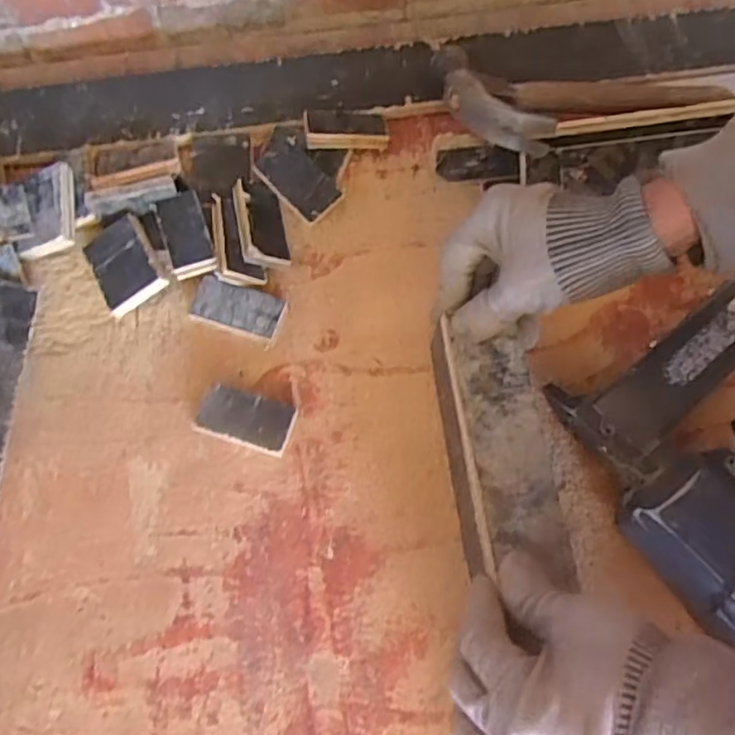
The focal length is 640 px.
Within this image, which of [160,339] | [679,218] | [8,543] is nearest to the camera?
[679,218]

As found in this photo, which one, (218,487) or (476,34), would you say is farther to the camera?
(476,34)

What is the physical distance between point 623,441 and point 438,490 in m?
0.126

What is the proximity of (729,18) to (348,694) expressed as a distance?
0.660m

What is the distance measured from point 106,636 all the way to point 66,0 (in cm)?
51.2

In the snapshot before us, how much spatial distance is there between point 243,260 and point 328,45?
0.249 meters

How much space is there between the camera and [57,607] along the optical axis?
41.6 cm

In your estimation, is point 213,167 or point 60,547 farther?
point 213,167

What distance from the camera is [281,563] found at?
42.6 cm

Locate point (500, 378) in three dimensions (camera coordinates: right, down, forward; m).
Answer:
(0.085, 0.007, 0.411)

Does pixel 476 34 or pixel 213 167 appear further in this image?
pixel 476 34

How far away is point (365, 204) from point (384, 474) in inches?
8.82

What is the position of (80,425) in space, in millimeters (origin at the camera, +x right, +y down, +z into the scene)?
(-205, 42, 458)

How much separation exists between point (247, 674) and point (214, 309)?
251 mm

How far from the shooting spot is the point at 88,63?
0.568 metres

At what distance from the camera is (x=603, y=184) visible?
501mm

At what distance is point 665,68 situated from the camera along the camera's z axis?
56.9 cm

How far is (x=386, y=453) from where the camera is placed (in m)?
0.451

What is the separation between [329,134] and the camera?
0.517 m

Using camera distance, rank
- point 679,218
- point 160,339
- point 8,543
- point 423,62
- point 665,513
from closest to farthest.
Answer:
point 679,218
point 665,513
point 8,543
point 160,339
point 423,62

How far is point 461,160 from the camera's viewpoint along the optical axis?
513mm

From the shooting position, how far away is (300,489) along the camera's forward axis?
0.443 meters

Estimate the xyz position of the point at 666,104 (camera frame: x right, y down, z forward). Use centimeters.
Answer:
(24.2, -21.3, 51.7)
